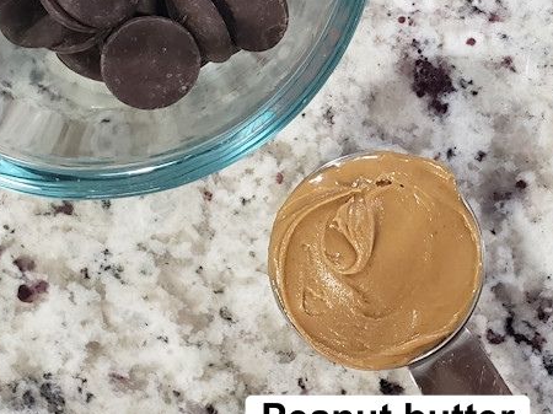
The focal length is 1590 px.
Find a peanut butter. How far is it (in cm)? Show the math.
Position in the image: (376, 259)
Edges: (337, 360), (417, 157)
Size in pixels = √((417 − 337)² + (360 − 157)²) = 218 px
Real size ≈ 6.2 cm
Distance from the camera = focal length × real size / size in pixels = 1590 × 6.2 / 218 = 45.2 cm
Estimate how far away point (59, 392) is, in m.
0.488
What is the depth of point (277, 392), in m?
0.488
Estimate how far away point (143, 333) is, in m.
0.486
